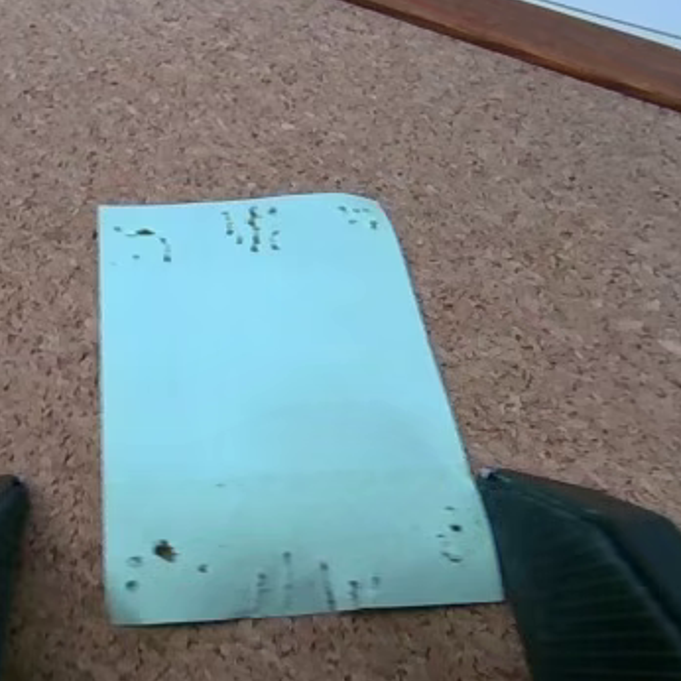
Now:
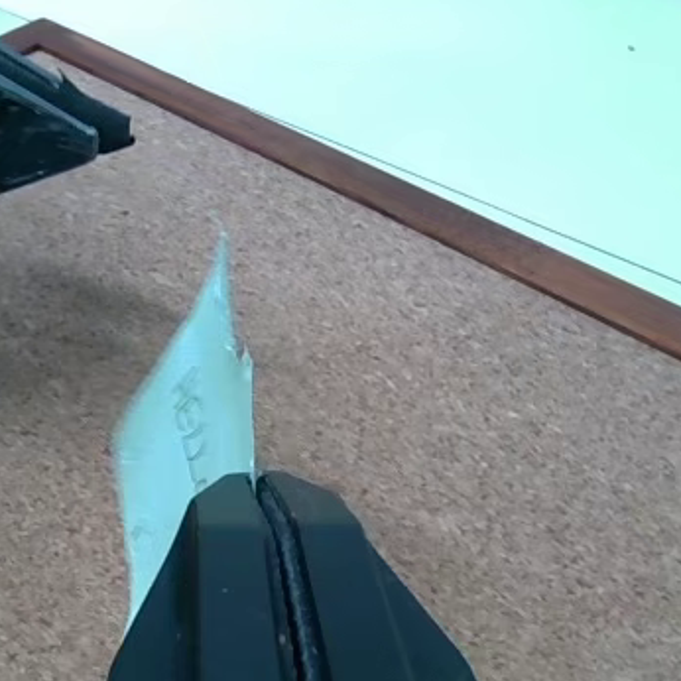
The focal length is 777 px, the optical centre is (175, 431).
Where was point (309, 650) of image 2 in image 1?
on the gripper
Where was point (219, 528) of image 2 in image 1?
on the gripper
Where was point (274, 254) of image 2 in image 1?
out of view
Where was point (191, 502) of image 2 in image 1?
on the gripper
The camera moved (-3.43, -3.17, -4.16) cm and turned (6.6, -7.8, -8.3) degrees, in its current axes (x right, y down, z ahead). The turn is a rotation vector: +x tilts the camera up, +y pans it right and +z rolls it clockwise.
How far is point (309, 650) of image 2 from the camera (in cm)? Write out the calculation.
Same point in image 1: it moves with the camera, so can't triangulate
Depth ≈ 6.5 cm
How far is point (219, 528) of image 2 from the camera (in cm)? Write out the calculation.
Same point in image 1: it moves with the camera, so can't triangulate
Depth ≈ 7.7 cm
